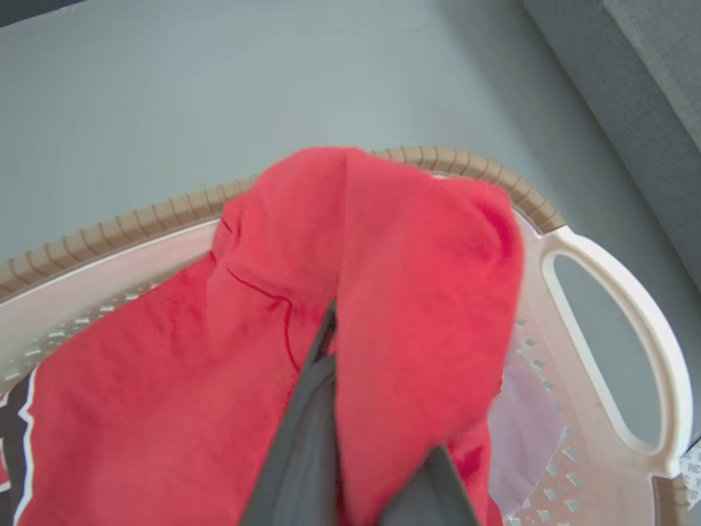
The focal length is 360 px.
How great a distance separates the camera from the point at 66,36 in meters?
0.317

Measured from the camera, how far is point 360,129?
1.101ft

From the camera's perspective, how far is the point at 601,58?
28.9cm

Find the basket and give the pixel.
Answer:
(610, 306)

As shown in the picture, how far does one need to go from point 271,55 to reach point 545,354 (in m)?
0.341

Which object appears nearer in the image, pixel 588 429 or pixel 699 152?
pixel 588 429

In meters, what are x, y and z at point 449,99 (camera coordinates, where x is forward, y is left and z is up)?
(0.357, -0.097, 0.161)

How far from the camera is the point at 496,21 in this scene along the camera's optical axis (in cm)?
38.5

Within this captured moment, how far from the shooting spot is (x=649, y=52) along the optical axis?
24.9 centimetres

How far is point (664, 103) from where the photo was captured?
0.254m

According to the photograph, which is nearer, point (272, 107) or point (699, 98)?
point (699, 98)

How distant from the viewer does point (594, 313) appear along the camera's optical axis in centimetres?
32.5

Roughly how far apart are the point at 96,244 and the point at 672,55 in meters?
0.358

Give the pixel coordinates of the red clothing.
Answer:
[405,277]

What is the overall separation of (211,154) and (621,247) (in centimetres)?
39.4

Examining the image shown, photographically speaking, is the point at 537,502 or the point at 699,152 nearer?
the point at 537,502

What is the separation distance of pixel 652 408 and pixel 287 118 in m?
0.426

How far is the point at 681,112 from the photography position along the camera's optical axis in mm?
246

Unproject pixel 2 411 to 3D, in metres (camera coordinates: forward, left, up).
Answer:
(0.141, 0.149, -0.064)
